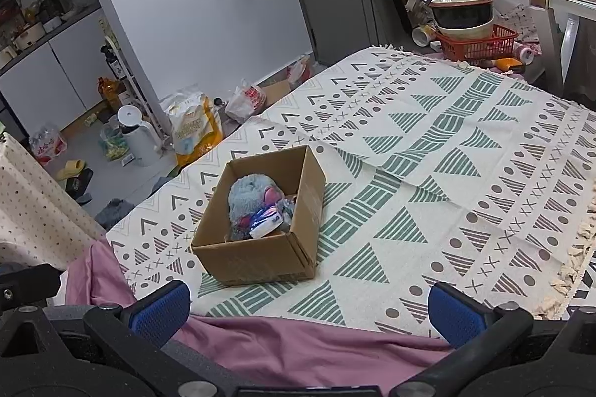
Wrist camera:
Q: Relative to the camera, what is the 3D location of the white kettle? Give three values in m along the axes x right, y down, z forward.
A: (-0.760, -0.229, 1.629)
